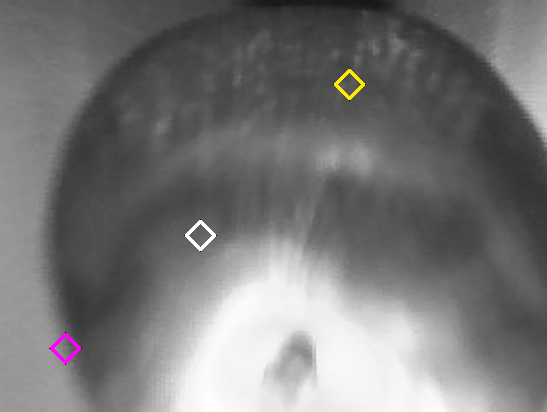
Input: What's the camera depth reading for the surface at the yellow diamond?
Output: About 109 millimeters.
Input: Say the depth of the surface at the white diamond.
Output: About 105 millimeters.
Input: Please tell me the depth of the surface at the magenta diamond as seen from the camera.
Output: About 203 millimeters.
